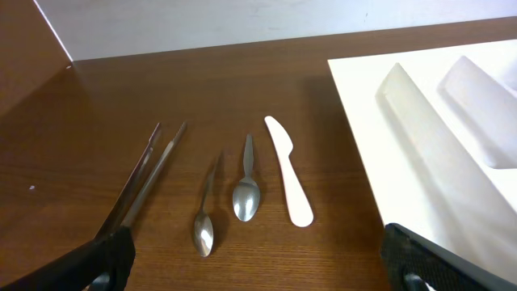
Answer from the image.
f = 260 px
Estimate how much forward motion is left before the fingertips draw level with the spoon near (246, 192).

0.151 metres.

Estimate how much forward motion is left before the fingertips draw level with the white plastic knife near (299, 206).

0.141 metres.

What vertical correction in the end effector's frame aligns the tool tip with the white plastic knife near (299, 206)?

0.099 metres down.

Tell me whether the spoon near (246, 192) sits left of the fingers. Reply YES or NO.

YES.

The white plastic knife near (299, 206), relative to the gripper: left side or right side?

Right.

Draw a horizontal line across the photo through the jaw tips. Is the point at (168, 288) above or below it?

Below.

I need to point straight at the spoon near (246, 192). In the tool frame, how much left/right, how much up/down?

0.013 metres left, 0.090 metres down.

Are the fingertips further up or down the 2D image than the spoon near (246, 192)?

Down.

